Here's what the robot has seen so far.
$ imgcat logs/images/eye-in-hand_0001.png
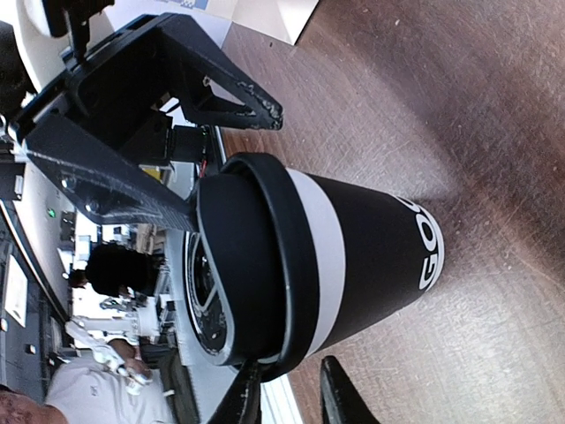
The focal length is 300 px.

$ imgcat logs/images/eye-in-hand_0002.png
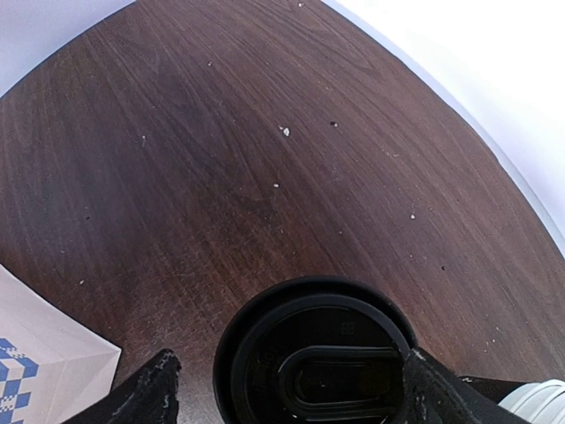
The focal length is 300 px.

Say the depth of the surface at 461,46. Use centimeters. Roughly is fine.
25
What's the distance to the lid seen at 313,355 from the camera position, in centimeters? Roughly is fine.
11
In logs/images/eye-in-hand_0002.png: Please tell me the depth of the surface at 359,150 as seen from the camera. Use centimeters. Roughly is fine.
27
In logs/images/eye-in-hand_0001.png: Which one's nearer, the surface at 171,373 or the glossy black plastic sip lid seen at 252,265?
glossy black plastic sip lid seen at 252,265
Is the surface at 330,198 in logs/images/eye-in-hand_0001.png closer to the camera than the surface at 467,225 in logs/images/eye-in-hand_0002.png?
yep
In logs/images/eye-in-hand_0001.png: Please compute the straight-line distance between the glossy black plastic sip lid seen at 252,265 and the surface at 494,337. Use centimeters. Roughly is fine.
13
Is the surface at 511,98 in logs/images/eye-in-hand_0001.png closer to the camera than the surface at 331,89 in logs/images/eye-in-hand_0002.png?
yep
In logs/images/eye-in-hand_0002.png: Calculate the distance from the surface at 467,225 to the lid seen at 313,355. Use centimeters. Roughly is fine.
22
